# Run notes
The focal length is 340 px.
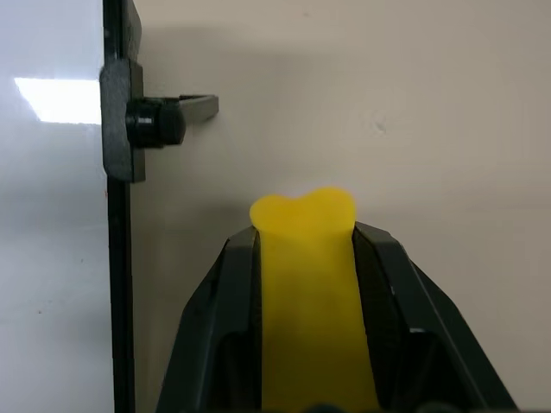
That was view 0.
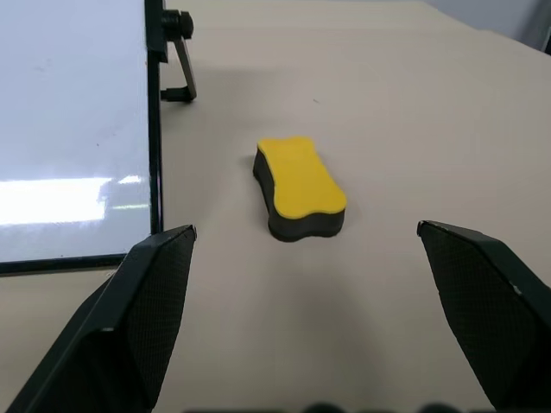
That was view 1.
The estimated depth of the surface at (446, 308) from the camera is 8.9 cm.
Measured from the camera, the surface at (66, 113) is 16.7 cm away.
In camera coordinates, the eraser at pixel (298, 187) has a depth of 17.3 cm.
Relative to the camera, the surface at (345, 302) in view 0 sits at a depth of 8.7 cm.
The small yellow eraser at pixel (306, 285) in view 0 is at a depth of 9.0 cm.
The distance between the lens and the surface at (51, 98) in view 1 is 16.7 cm.
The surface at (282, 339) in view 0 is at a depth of 8.5 cm.
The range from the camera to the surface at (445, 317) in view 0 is 6.4 cm.
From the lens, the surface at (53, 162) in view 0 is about 8.8 cm away.
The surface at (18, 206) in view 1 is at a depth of 15.5 cm.
